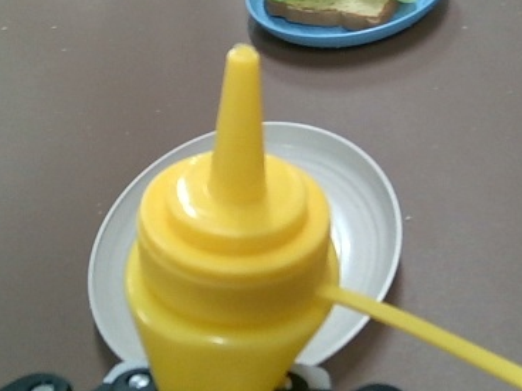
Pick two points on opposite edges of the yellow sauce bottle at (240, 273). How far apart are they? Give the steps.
True size ≈ 4.1 cm
Endpoints: (138, 221), (325, 317)
Size in the image = √((325 − 138)² + (317 − 221)²) = 210 px
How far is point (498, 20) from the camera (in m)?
0.489
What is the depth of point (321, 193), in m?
0.109
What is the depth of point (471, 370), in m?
0.282
